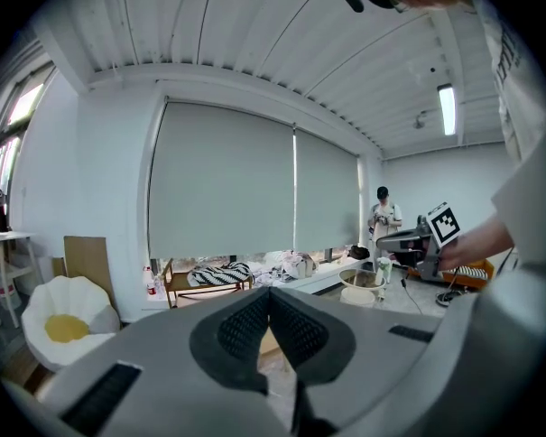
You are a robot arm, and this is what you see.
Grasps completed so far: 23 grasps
**Estimate the camera's range to the spot at 234,213.**
1.47 meters

**Camera-to-table located at 267,341 range?**
0.65 meters

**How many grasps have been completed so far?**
23 grasps

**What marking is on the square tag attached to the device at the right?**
It has a black-and-white, blocky square marker pattern.

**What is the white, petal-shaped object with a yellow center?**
A flower-shaped cushioned seat

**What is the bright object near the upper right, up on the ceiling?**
A ceiling light

**Quick check: how far is the table located at 267,341 from the spot at 333,224?**
2.00 meters

**Range to the spot at 322,264?**
2.20 meters

